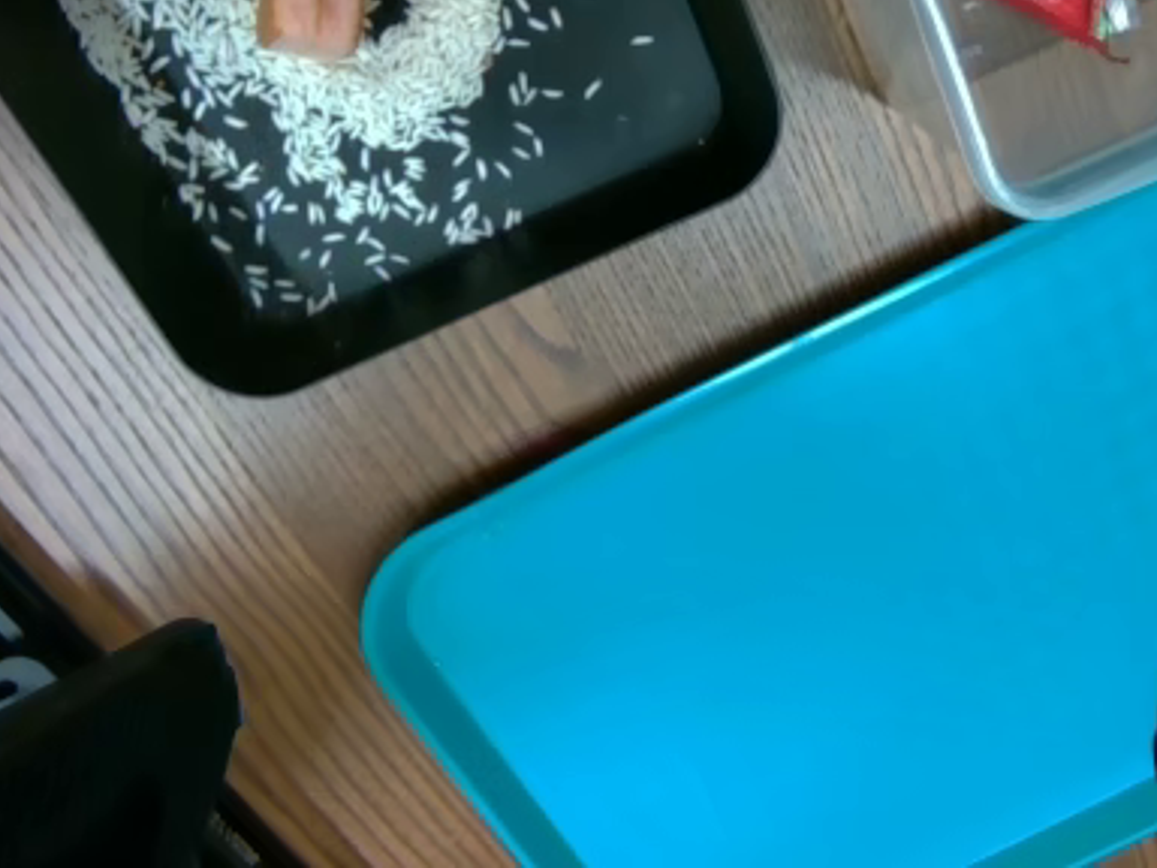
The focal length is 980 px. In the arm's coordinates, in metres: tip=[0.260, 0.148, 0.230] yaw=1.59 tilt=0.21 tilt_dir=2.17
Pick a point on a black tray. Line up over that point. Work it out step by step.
Black tray: at (640, 170)
Spot straight below the gripper: (572, 189)
Gap right in the picture ≈ 0.022 m
Gap up in the picture ≈ 0.006 m
Picture right, in the arm's axes = (cos(yaw), sin(yaw)) = (cos(1.59), sin(1.59)) = (-0.019, 1.000)
Picture up, in the arm's axes = (-sin(yaw), cos(yaw)) = (-1.000, -0.019)
Move = gap right * picture right + gap up * picture up = 0.022 * (-0.019, 1.000) + 0.006 * (-1.000, -0.019) = (-0.006, 0.022) m
Goal = tip + move = (0.260, 0.148) + (-0.006, 0.022) = (0.254, 0.170) m
Distance to move = sqrt((-0.006)^2 + 0.022^2) = 0.023 m
Lined up before moving (within 0.02 m)? 0.023 >= 0.02, so no
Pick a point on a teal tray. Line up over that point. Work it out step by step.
Teal tray: at (778, 643)
Spot straight below the gripper: (572, 189)
Gap right in the picture ≈ 0.074 m
Gap up in the picture ≈ -0.185 m
Picture right, in the arm's axes = (cos(yaw), sin(yaw)) = (cos(1.59), sin(1.59)) = (-0.019, 1.000)
Picture up, in the arm's axes = (-sin(yaw), cos(yaw)) = (-1.000, -0.019)
Move = gap right * picture right + gap up * picture up = 0.074 * (-0.019, 1.000) + (-0.185) * (-1.000, -0.019) = (0.184, 0.078) m
Goal = tip + move = (0.260, 0.148) + (0.184, 0.078) = (0.444, 0.226) m
Distance to move = sqrt(0.184^2 + 0.078^2) = 0.200 m
Lined up before moving (within 0.02 m)? 0.200 >= 0.02, so no
